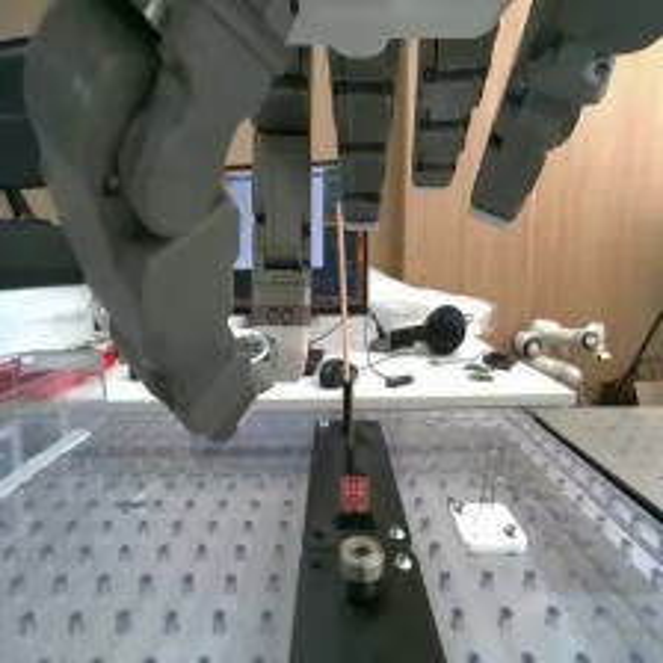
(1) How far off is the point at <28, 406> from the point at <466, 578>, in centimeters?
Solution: 35.1
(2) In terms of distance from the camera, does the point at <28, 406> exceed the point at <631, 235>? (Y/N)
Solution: N
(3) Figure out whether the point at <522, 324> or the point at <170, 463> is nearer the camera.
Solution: point at <170, 463>
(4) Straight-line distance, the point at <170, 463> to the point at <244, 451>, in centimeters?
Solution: 6.6
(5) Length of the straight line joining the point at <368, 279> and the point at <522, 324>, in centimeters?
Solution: 192.7
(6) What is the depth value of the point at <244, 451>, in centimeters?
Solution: 38.8
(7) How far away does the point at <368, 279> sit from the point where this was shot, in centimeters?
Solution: 108.7
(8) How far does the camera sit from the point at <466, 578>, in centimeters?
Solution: 23.2
